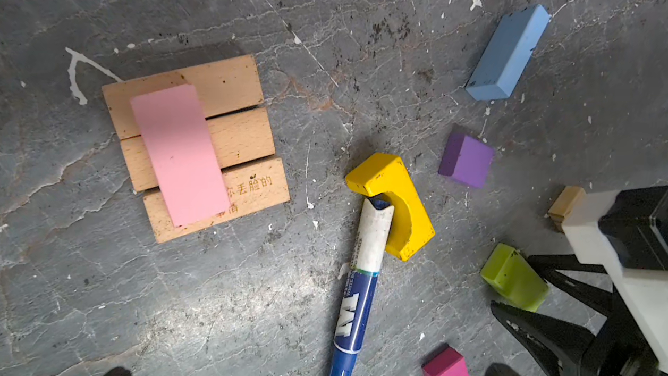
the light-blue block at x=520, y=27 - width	3.0 cm.
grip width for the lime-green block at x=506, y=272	3.3 cm.
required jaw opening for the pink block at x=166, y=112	2.8 cm.
